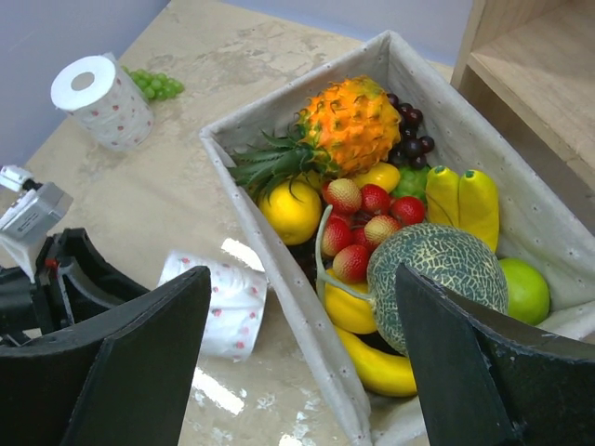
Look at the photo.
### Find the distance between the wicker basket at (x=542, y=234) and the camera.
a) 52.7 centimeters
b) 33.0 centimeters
b)

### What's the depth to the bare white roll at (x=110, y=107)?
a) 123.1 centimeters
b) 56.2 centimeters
b)

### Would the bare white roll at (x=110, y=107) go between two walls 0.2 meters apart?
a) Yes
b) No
a)

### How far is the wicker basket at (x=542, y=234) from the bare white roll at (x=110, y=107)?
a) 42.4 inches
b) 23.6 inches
b)

